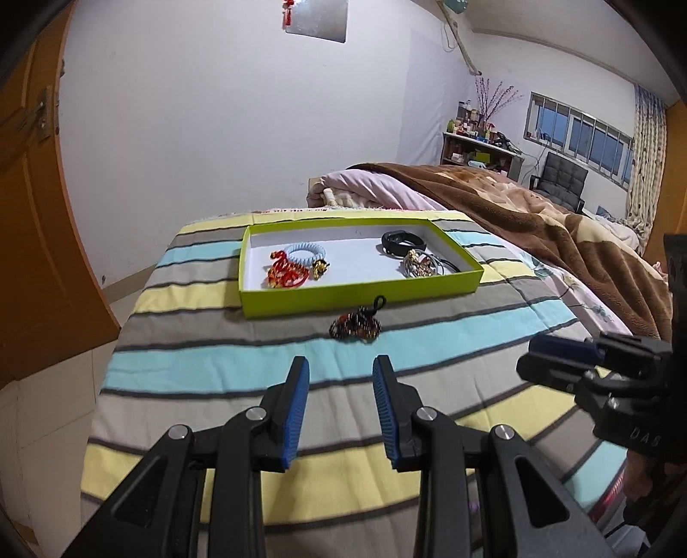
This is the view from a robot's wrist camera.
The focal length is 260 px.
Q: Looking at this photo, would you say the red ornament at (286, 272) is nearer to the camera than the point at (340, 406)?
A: no
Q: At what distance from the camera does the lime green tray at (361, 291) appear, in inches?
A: 10.0 in
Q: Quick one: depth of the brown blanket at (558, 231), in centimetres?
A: 57.1 cm
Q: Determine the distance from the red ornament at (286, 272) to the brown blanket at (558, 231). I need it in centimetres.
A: 78.5 cm
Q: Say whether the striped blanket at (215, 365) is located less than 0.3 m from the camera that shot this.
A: yes
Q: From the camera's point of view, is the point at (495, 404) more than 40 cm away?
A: no
